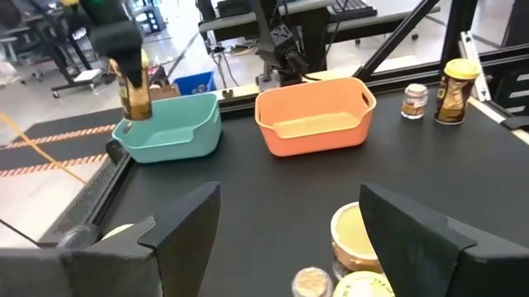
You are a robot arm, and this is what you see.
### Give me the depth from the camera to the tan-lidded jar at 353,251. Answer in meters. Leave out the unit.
0.217

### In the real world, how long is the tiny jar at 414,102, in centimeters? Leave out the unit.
6.7

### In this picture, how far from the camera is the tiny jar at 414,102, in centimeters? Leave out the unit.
51.1

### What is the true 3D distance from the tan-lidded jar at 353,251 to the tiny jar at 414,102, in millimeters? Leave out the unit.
403

